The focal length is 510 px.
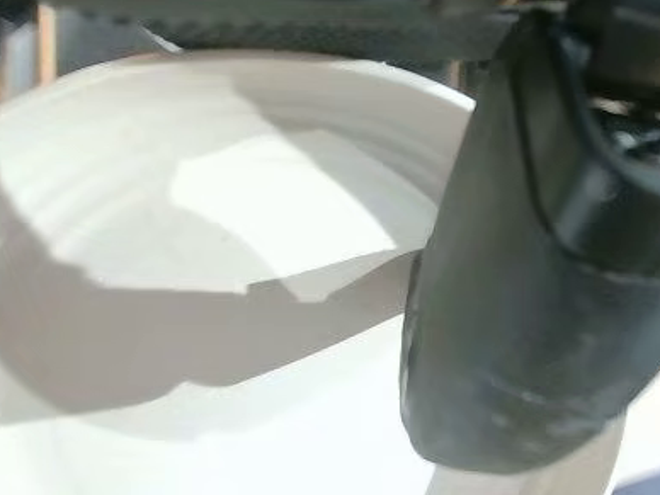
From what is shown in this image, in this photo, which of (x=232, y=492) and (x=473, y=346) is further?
(x=232, y=492)

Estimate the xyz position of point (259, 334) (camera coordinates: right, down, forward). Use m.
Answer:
(-0.018, 0.023, 0.142)

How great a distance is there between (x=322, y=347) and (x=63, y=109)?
3.20 inches

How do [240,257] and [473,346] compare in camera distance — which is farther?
[240,257]

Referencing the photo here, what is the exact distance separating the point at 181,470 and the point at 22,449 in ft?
0.12

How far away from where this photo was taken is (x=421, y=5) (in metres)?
0.06

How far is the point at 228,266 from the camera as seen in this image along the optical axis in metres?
0.13

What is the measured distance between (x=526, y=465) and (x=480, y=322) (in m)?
0.04

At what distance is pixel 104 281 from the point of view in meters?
0.14

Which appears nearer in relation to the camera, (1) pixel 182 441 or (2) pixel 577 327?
(2) pixel 577 327

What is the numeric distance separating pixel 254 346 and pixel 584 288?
10.5 centimetres

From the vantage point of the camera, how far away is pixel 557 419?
7.4 cm

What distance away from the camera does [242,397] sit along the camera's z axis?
149mm

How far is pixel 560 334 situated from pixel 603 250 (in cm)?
1.5

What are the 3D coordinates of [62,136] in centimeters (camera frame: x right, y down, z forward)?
(-5.2, -2.2, 10.9)

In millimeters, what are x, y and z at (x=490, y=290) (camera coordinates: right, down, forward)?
(20, 5, 62)

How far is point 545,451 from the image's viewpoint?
0.08 meters

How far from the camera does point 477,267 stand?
62mm

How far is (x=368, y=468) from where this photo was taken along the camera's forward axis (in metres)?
0.15

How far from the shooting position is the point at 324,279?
133 millimetres

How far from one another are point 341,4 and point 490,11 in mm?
18
